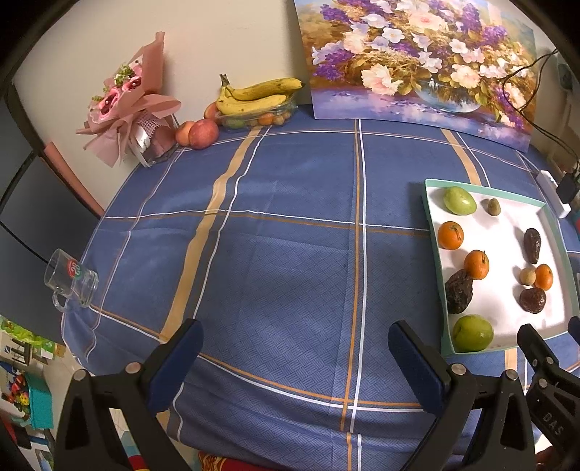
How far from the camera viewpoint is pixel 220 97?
1.364 feet

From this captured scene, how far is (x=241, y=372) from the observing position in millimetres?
209

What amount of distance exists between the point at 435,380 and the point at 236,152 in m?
0.464

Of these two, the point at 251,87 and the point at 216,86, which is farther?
the point at 216,86

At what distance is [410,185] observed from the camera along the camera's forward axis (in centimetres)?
29.0

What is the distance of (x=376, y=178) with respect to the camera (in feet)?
1.010

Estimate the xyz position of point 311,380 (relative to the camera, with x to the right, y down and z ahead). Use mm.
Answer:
(18, 125, 195)

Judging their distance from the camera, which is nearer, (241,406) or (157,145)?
(241,406)

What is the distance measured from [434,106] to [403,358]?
0.508 m

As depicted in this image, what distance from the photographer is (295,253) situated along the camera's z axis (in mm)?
272

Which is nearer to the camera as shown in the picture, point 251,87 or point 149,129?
point 149,129

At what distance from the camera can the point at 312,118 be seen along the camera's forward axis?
43.7 cm

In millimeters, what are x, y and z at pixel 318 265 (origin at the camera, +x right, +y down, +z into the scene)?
(29, 12, 259)

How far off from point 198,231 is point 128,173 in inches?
19.69

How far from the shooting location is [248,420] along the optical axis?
17.9 cm

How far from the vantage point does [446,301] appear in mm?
180

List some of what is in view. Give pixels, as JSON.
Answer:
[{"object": "pink bouquet", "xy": [127, 105]}, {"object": "flower painting", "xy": [417, 62]}, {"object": "glass mug", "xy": [71, 281]}]

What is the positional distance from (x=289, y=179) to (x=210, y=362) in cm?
28.3
